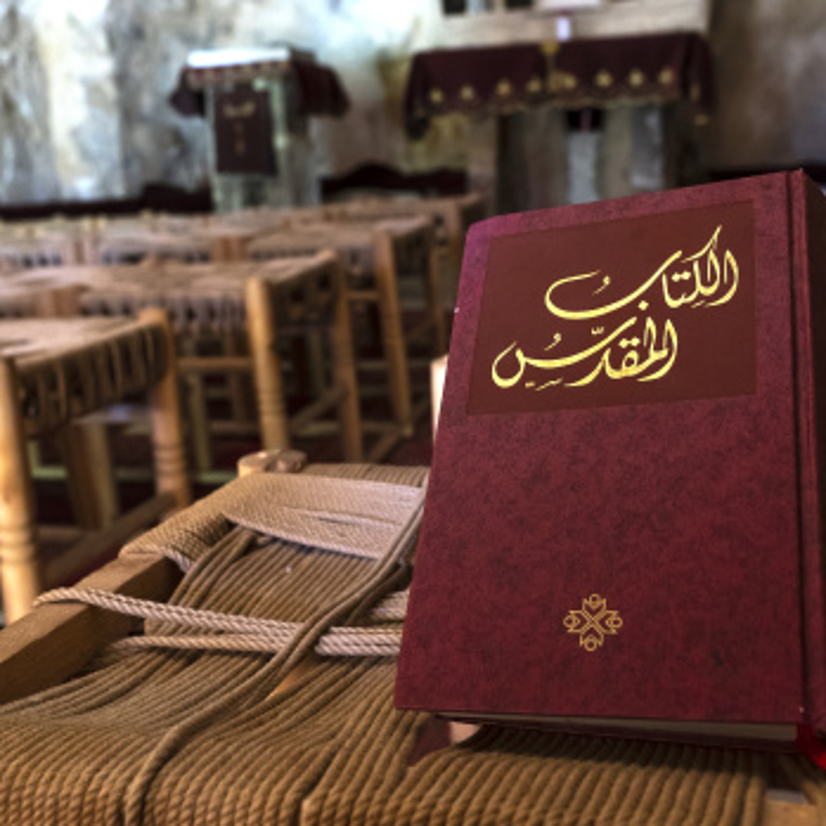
**Along the viewing direction, how far away is the book spine at pixel (817, 467)?**
63.8 centimetres

